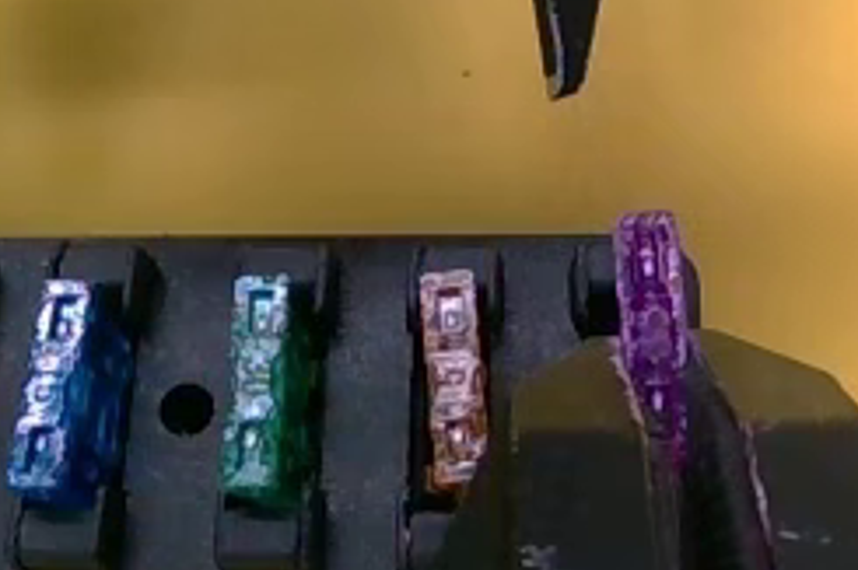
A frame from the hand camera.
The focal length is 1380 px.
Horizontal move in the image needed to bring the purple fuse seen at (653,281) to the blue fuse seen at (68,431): left.
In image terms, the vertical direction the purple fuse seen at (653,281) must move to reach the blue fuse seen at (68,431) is down.
